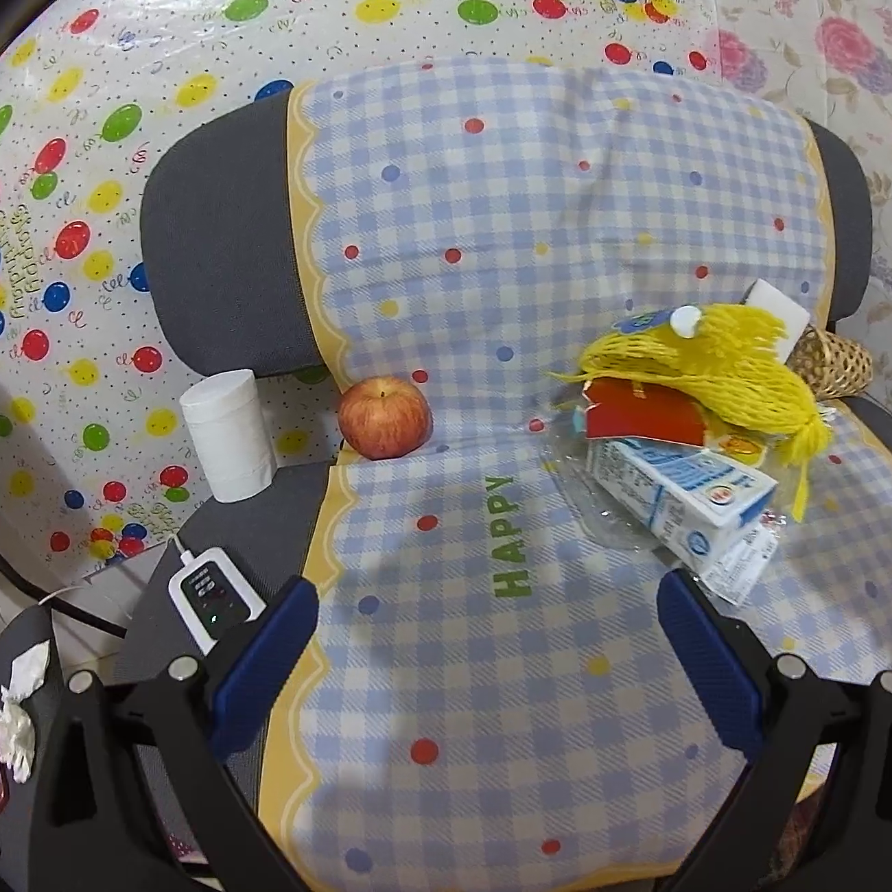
Query: Which object, the red packet or the white paper roll, has more distance to the camera?
Result: The white paper roll.
Query: distance the red packet at column 645, row 414 and the blue-white milk carton at column 683, row 496
(Unit: millimetres)
Result: 67 millimetres.
Query: please estimate depth for the blue-white milk carton
(Unit: millimetres)
Result: 201 millimetres.
Query: camera to the red apple distance pls
(Unit: millimetres)
Result: 349 millimetres.
Query: To pick up the red apple, how wide is it across? (Unit: millimetres)
Result: 80 millimetres.
Query: In this picture, how far from the camera is the paper slip? (Unit: millimetres)
Result: 229 millimetres.
